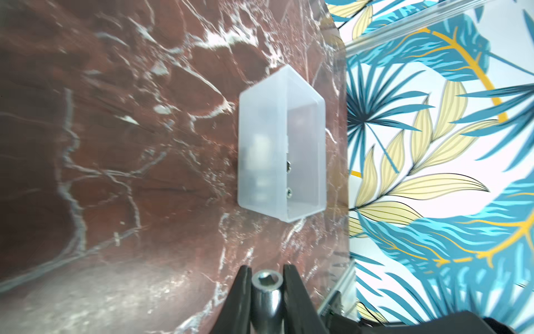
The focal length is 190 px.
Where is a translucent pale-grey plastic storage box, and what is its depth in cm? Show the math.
Location: (280, 153)
Edge pixels: (281, 68), (281, 220)
Size in pixels = 220 - 68 = 152 px
True size ≈ 13.9 cm
Distance from the camera = focal length × true size / size in pixels = 190 × 13.9 / 152 = 17.4 cm
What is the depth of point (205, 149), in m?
0.191
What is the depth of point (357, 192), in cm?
68.7
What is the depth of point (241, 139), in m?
0.222
